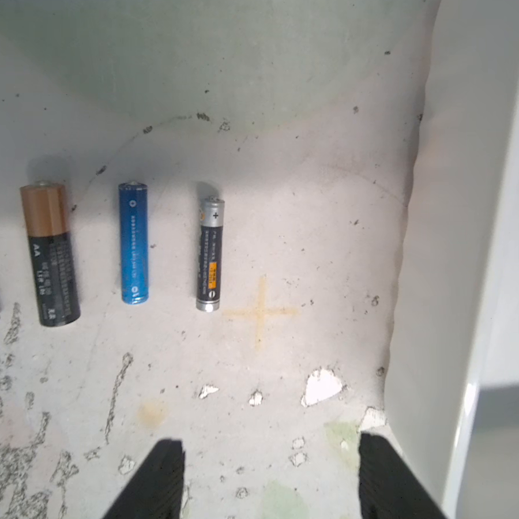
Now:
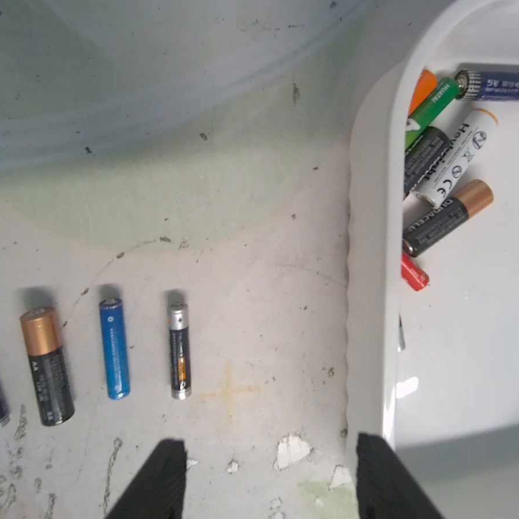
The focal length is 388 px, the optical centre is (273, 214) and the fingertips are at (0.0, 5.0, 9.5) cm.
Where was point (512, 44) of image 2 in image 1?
out of view
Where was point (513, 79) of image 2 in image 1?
out of view
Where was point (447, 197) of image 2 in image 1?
out of view
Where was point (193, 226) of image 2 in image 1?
[238, 105]
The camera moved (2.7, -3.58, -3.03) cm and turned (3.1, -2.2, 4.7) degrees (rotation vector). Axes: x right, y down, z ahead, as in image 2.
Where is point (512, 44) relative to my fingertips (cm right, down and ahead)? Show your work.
Same point in image 1: out of view, so can't triangulate
Estimated depth ≈ 18.6 cm
Right of the camera ≈ 11.5 cm
Down from the camera ≈ -7.6 cm
From the fingertips = (right, down, depth) − fingertips = (11.5, -7.6, 18.6) − (0.0, 5.0, 9.5) = (11.5, -12.6, 9.1) cm
Is that point where the fingertips would close? no
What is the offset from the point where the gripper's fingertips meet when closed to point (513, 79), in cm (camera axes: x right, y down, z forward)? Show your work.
Same point in image 1: out of view, so can't triangulate
Estimated depth ≈ 18.5 cm
Right of the camera ≈ 11.5 cm
Down from the camera ≈ -6.0 cm
From the fingertips = (right, down, depth) − fingertips = (11.5, -6.0, 18.5) − (0.0, 5.0, 9.5) = (11.5, -11.0, 9.0) cm
Is that point where the fingertips would close? no
